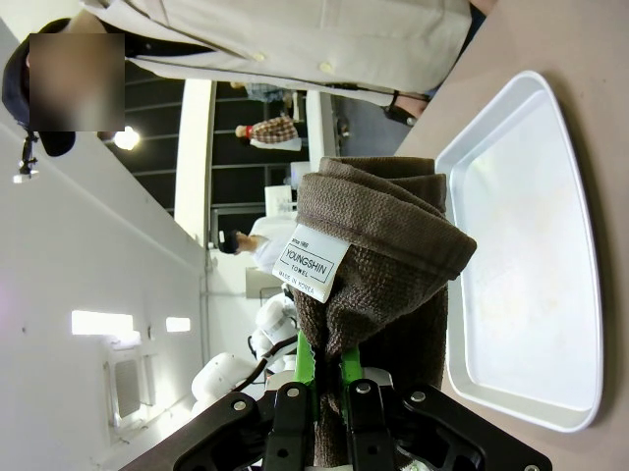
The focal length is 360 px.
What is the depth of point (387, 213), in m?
0.103
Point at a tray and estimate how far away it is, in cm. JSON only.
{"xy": [525, 331], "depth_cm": 35.0}
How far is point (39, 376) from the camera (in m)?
1.567
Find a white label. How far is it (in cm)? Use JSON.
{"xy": [309, 262], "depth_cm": 11.3}
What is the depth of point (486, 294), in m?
0.438
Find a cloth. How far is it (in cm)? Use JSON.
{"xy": [383, 205], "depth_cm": 10.3}
